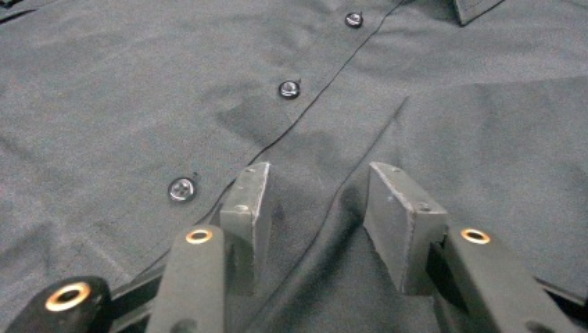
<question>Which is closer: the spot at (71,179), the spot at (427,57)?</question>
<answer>spot at (71,179)</answer>
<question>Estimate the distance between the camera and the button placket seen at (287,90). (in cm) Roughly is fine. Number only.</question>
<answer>15</answer>
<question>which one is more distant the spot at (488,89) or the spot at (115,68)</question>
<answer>spot at (115,68)</answer>
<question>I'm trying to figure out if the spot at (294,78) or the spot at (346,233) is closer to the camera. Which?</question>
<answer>spot at (346,233)</answer>
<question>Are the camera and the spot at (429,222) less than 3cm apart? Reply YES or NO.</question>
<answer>NO</answer>
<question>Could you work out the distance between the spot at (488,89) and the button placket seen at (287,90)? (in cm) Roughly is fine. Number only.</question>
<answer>9</answer>
